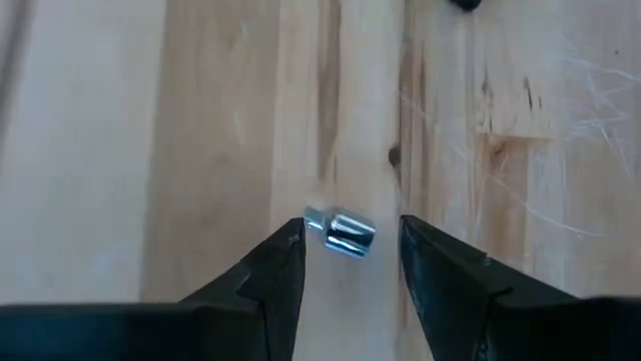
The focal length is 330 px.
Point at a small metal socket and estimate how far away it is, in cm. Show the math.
Pixel: (348, 231)
Endpoints: (303, 216), (372, 241)
Size in the image = √((372 - 303)² + (241 - 216)²) = 73 px
Actual size ≈ 2.7 cm
Distance = focal length × actual size / size in the image = 330 × 2.7 / 73 = 12.2 cm
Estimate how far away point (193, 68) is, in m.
0.120
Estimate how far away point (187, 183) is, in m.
0.116
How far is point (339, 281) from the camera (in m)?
0.123
